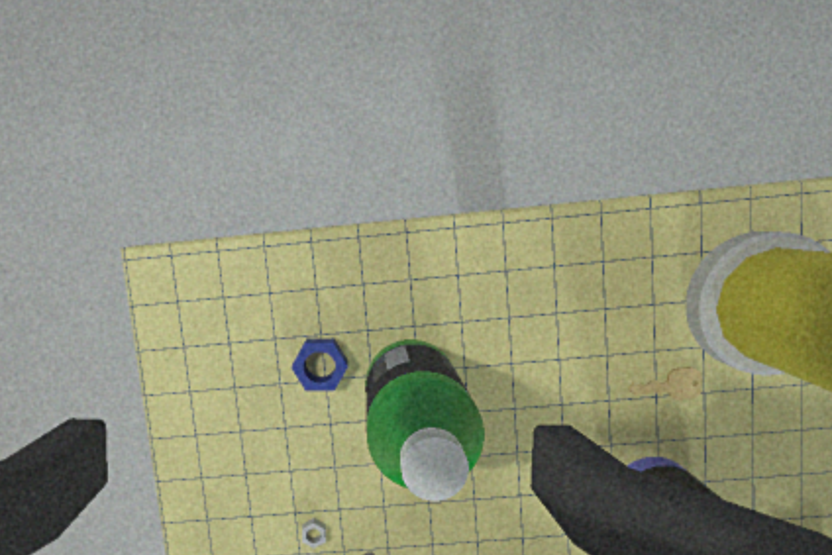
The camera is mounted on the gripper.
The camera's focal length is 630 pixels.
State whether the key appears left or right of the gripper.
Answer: Right.
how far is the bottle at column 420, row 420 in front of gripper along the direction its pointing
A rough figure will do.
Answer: Approximately 150 millimeters.
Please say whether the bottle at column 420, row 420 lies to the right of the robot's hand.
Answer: Yes.
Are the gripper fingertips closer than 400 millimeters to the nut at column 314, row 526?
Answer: Yes.
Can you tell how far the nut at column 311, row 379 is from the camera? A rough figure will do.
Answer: Approximately 413 millimeters.
